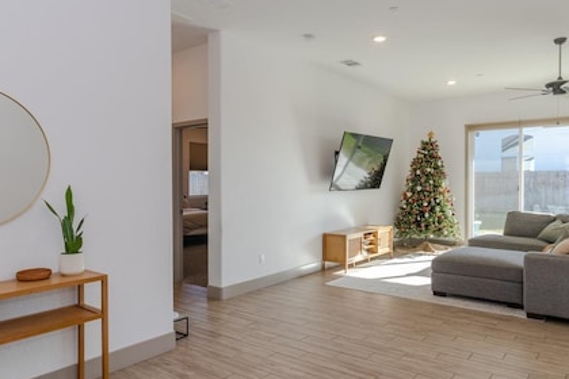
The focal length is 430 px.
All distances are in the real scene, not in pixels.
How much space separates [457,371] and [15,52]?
3.72m

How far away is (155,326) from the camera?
349 cm

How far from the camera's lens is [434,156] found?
840cm

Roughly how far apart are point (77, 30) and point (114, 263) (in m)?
1.69

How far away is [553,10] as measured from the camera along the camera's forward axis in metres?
4.28

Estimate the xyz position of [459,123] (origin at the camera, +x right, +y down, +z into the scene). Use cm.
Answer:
(366, -137, 885)

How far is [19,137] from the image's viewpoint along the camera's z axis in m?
2.71

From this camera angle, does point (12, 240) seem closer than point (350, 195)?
Yes

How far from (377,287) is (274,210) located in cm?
169

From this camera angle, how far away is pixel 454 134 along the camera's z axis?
29.2ft

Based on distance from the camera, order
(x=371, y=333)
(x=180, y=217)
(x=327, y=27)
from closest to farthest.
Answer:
(x=371, y=333) < (x=327, y=27) < (x=180, y=217)

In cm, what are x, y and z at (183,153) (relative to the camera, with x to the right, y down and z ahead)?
(-143, -51, 609)

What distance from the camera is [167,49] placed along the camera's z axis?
11.8 ft

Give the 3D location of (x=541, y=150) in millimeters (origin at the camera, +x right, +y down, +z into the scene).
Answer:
(4872, -733, 8029)

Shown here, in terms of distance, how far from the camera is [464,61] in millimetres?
6129

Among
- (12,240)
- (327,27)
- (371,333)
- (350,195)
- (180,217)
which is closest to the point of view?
(12,240)

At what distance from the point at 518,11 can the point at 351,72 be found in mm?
2876

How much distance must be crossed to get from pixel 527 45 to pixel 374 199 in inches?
148

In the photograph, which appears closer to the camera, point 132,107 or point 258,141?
point 132,107

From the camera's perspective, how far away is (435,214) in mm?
8176

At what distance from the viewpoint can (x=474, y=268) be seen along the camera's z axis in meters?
4.95

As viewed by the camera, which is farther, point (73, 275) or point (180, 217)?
point (180, 217)

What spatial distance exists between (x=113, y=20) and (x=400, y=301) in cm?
408
